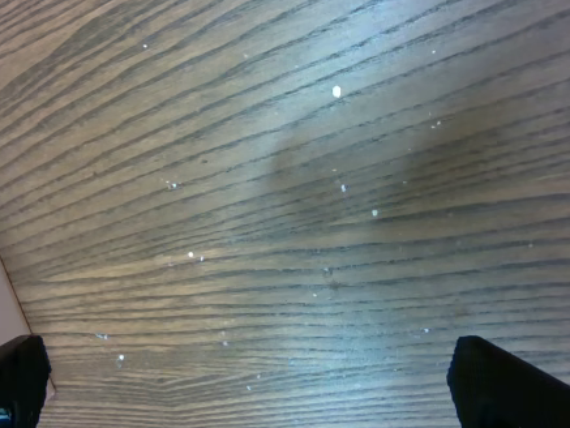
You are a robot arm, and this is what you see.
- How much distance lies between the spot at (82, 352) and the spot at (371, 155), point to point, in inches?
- ~8.2 inches
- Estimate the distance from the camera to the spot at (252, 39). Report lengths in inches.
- ~6.9 inches
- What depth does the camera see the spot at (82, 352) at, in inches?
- ~9.9 inches
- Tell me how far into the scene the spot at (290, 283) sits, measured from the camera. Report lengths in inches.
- ~8.0 inches
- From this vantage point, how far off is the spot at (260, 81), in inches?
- ~7.0 inches
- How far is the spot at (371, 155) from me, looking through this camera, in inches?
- ~7.0 inches
